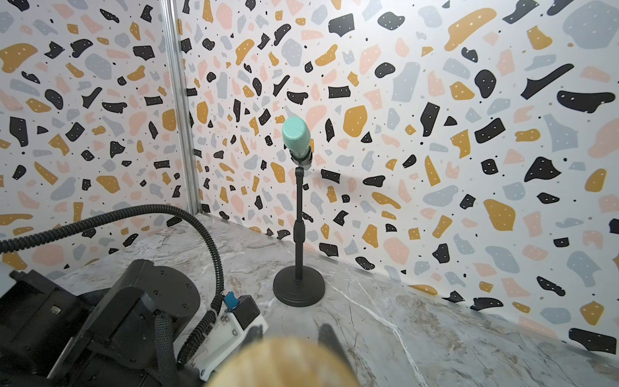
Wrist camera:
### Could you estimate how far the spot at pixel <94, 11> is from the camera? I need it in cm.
60.2 cm

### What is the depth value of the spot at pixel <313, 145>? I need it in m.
0.662 m

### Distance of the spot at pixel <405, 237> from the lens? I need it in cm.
61.0 cm

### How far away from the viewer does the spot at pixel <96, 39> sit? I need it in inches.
24.3 in

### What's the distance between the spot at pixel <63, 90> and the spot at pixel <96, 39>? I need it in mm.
147 mm

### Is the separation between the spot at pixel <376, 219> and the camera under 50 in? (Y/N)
Y

